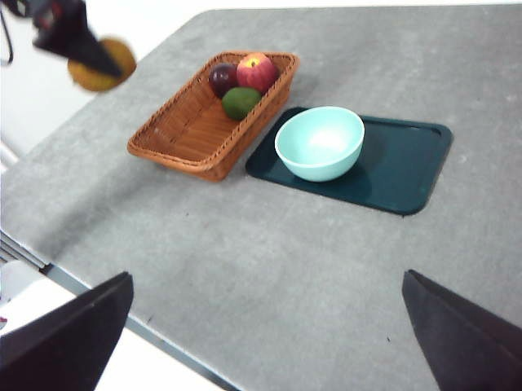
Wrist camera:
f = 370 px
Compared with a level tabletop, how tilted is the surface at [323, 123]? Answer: ~62°
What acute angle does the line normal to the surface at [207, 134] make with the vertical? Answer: ~1°
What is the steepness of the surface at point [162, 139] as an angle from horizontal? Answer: ~75°
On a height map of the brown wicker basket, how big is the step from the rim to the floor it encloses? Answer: ~0.055 metres
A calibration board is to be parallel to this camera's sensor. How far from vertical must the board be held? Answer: ~46°
